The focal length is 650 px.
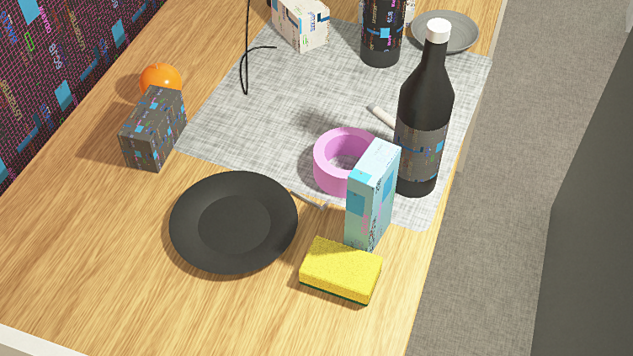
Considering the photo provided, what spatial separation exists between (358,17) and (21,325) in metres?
0.827

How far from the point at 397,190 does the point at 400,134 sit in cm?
11.9

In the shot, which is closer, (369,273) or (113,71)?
(369,273)

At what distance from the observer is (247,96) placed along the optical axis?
1173mm

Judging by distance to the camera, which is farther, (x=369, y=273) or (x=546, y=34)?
(x=546, y=34)

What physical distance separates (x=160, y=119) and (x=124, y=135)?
6.2cm

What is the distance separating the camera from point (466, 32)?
4.185 ft

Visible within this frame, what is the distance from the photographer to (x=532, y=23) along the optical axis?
7.751ft

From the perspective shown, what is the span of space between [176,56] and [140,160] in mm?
291

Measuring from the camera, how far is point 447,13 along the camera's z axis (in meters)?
1.295

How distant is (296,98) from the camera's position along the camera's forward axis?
116.9 cm

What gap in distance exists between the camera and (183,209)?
3.253 ft

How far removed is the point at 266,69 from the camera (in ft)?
4.006

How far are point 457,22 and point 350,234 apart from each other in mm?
586

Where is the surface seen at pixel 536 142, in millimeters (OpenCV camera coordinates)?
(665, -107, 1982)

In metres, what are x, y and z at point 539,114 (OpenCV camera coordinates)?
(0.699, -0.198, 2.059)

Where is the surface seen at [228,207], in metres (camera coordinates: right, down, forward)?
(-0.136, 0.046, 1.005)

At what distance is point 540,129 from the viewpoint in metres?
2.019

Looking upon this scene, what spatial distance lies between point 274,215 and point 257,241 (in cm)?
5.2

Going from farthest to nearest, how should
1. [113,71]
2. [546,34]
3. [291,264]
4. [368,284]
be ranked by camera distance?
[546,34]
[113,71]
[291,264]
[368,284]

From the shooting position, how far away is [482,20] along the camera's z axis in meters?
1.320

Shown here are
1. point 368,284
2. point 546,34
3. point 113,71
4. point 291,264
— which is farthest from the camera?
point 546,34
